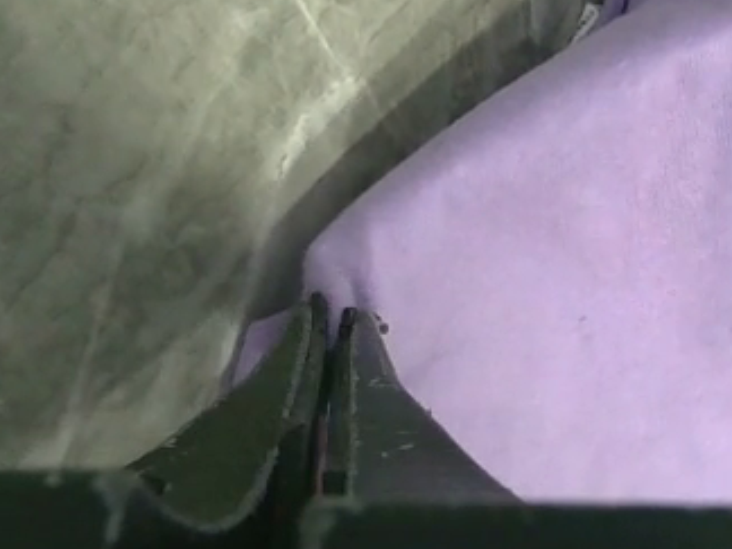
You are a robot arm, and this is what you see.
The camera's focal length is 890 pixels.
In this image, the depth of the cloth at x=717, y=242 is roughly 8.3 inches.
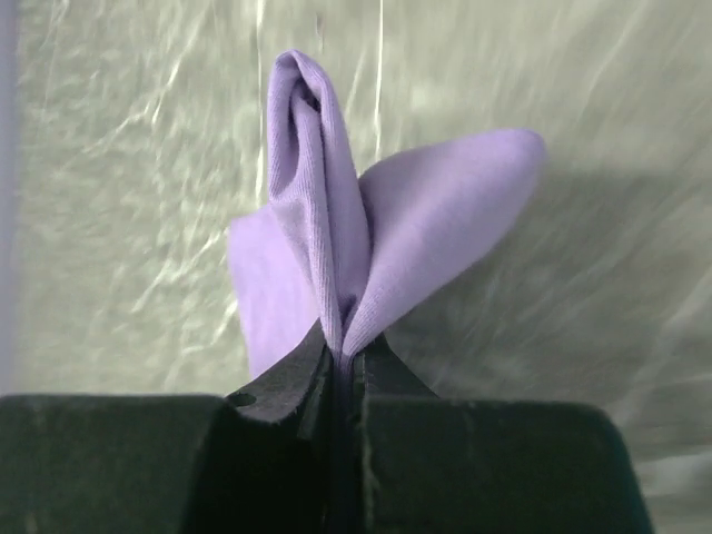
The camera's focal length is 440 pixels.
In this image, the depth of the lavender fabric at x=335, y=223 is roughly 4.5 inches.
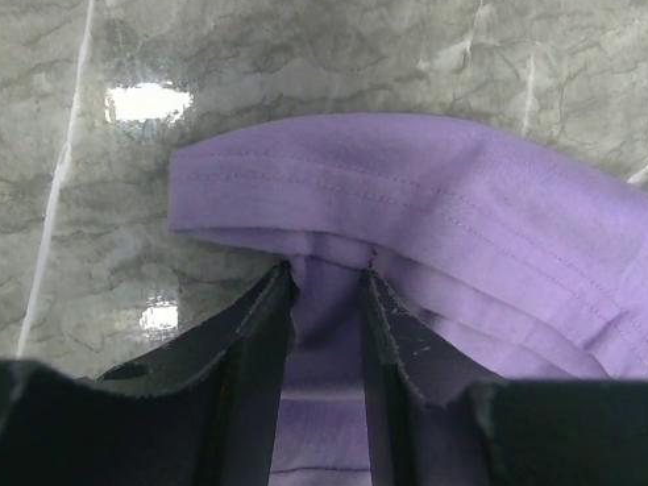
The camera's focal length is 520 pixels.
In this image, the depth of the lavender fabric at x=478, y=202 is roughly 5.7 inches.
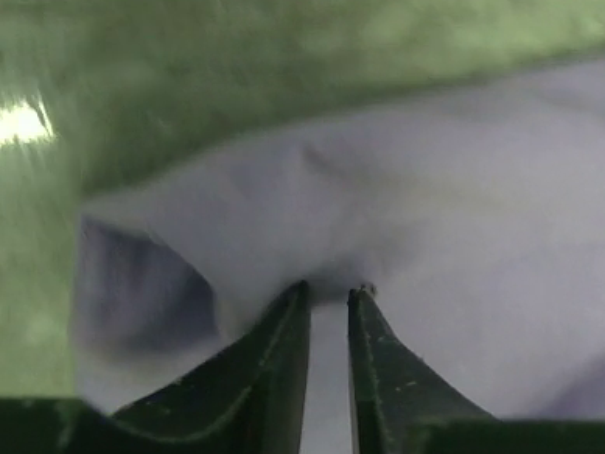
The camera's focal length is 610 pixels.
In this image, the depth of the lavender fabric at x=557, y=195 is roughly 6.1 inches.
